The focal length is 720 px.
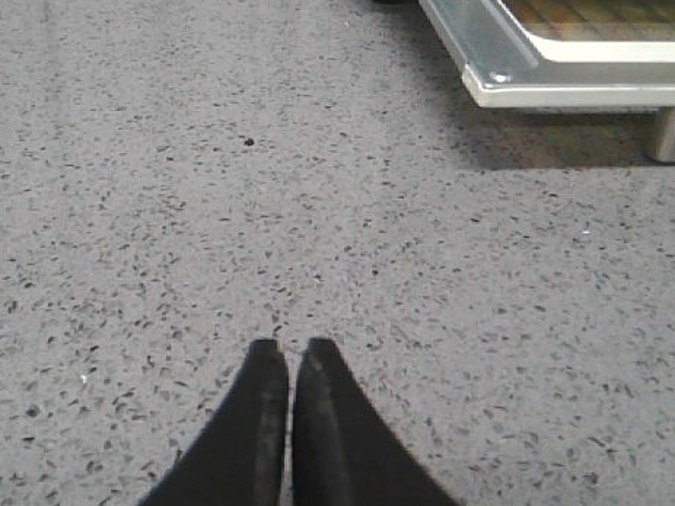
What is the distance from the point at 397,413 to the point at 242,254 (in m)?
0.07

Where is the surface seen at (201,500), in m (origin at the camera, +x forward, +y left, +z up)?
(0.072, 0.013, -0.024)

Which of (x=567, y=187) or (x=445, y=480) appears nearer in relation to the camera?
(x=445, y=480)

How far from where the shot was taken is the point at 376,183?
0.24m

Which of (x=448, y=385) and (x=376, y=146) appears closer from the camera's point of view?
(x=448, y=385)

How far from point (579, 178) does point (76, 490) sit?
0.621 feet

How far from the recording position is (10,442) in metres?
0.16

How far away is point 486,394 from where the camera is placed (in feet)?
0.58

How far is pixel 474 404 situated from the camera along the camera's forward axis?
0.577 feet

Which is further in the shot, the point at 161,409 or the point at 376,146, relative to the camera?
the point at 376,146

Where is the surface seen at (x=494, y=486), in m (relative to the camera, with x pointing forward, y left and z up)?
(0.160, -0.033, -0.049)

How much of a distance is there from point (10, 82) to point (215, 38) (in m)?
0.09

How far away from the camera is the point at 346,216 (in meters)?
0.23

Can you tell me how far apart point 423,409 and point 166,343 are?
0.212 feet

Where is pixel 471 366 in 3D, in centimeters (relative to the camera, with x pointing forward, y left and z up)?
(18.5, -3.3, -2.8)

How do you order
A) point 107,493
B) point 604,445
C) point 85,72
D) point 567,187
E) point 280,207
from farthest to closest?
point 85,72
point 567,187
point 280,207
point 604,445
point 107,493

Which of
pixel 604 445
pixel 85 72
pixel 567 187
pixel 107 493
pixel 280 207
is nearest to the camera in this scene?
pixel 107 493

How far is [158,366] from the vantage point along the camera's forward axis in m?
0.18

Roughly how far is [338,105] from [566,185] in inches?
3.62

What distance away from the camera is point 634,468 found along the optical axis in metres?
0.17

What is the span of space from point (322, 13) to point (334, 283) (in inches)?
8.09

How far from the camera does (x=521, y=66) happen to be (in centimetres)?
24.4

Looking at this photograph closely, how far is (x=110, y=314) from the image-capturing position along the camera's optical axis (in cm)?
18.8
